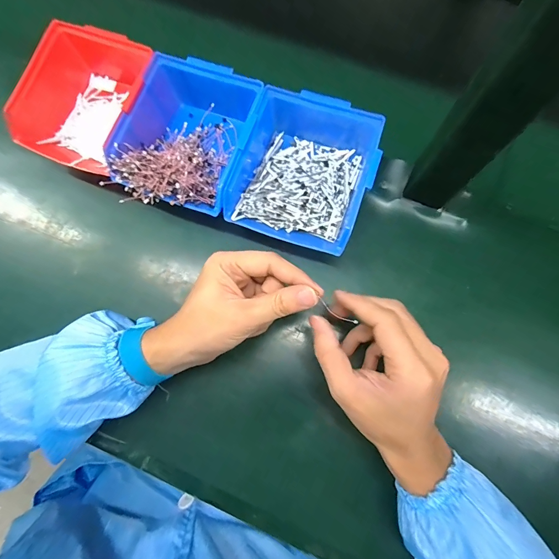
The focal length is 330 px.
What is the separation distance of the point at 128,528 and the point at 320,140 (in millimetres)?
454

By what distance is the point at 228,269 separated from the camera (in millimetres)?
258

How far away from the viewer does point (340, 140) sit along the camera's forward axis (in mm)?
361

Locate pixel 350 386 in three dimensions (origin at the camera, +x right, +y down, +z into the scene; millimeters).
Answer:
(53, 80, 242)

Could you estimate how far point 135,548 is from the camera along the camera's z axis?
0.305m

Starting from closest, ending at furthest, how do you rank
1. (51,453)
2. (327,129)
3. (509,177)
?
(51,453), (327,129), (509,177)

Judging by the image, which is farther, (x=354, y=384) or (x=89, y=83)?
(x=89, y=83)

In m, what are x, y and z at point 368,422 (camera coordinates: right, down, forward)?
(0.066, 0.106, 0.241)

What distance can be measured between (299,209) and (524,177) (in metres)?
0.495

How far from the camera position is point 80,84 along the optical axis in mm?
382

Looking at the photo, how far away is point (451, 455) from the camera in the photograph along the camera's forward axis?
0.868 feet

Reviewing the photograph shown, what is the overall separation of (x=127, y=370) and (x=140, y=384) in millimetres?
19

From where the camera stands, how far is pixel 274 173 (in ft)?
1.158

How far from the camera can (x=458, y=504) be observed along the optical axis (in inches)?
9.23

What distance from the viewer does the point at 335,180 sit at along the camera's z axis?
0.352 meters

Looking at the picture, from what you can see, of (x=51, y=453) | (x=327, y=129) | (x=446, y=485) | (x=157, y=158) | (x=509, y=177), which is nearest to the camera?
(x=446, y=485)

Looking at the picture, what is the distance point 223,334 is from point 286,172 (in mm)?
199

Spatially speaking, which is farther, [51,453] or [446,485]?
[51,453]

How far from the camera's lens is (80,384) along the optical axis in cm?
25.2

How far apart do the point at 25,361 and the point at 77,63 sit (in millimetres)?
328

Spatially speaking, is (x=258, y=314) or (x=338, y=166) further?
(x=338, y=166)

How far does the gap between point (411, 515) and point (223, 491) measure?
0.180 meters

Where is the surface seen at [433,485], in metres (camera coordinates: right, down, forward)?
(0.113, 0.152, 0.239)
